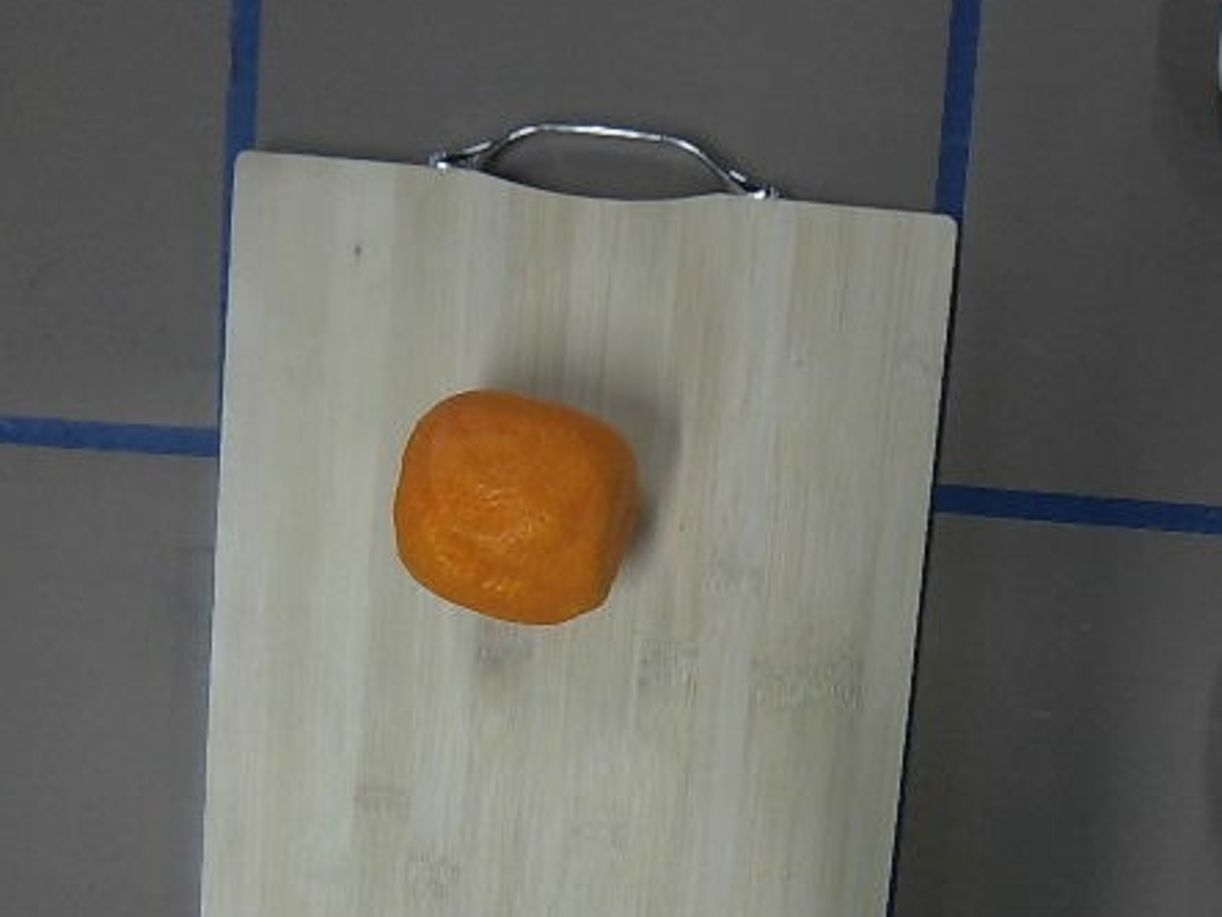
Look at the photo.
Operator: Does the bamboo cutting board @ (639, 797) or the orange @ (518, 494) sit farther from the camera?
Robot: The bamboo cutting board is further.
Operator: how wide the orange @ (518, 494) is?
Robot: The orange @ (518, 494): about 7 centimeters.
